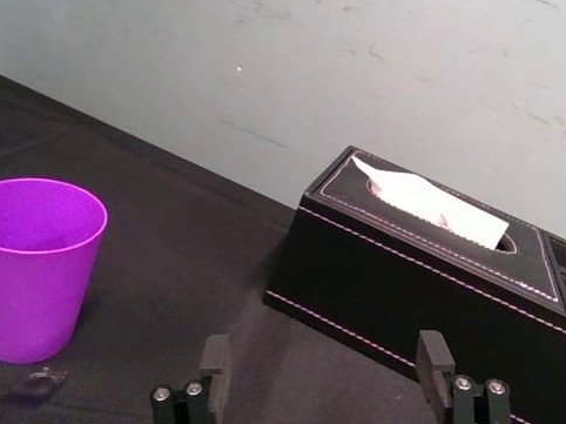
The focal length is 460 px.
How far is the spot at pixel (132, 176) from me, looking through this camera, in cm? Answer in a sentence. From the viewpoint of this photo, the spot at pixel (132, 176) is 43.5 centimeters away.
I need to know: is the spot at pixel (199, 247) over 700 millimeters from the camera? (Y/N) N.
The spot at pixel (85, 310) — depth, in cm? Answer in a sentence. Along the camera's viewing axis, the spot at pixel (85, 310) is 28.7 centimeters out.
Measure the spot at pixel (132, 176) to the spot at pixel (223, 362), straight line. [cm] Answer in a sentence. The estimated distance from the spot at pixel (223, 362) to the spot at pixel (132, 176) is 31.0 centimeters.
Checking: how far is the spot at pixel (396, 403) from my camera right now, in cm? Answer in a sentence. The camera sees the spot at pixel (396, 403) at a depth of 29.8 centimeters.
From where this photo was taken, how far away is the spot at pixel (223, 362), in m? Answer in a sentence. From the lens, the spot at pixel (223, 362) is about 0.162 meters away.
